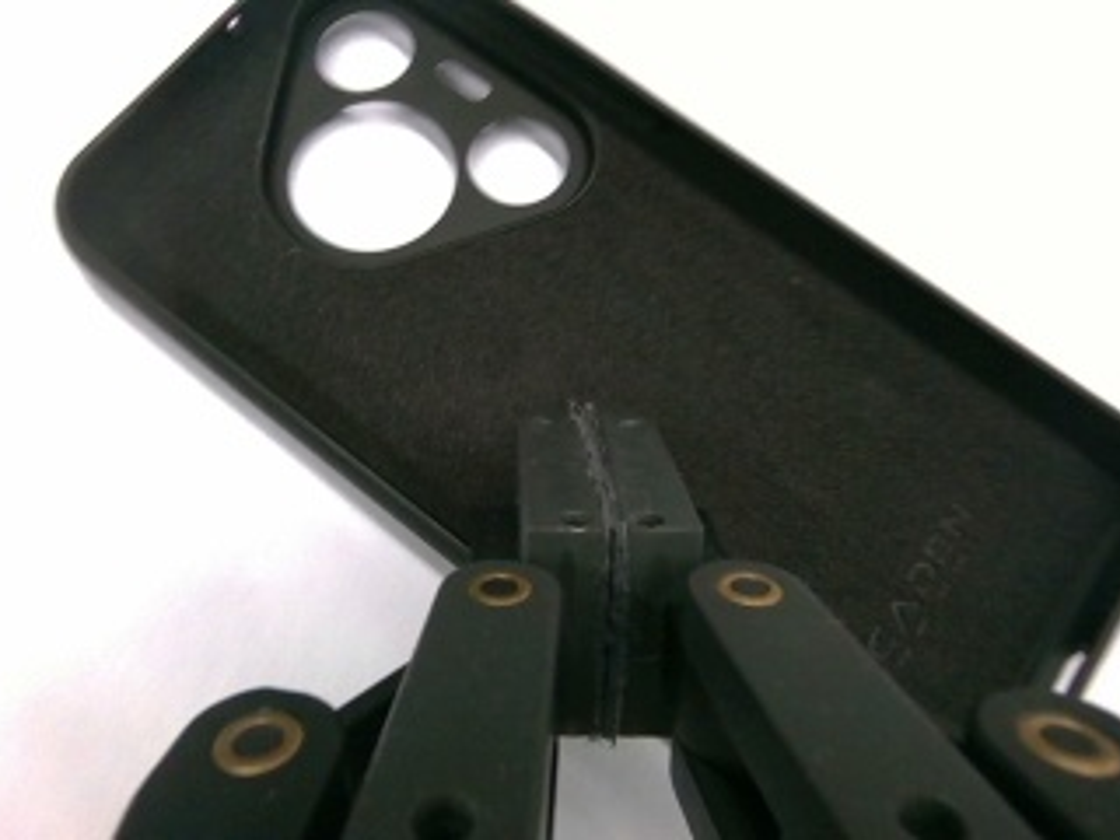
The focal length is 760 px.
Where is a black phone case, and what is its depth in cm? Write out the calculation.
Pixel: (901, 463)
Endpoints: (172, 69), (1054, 670)
Size in the image = sqrt((1054 - 172)^2 + (670 - 69)^2) = 1067 px
Real size: about 17.7 cm
Distance = focal length * real size / size in the image = 760 * 17.7 / 1067 = 12.6 cm
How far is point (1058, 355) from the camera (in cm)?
12.6
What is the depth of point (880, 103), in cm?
14.8
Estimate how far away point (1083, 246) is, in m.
0.140
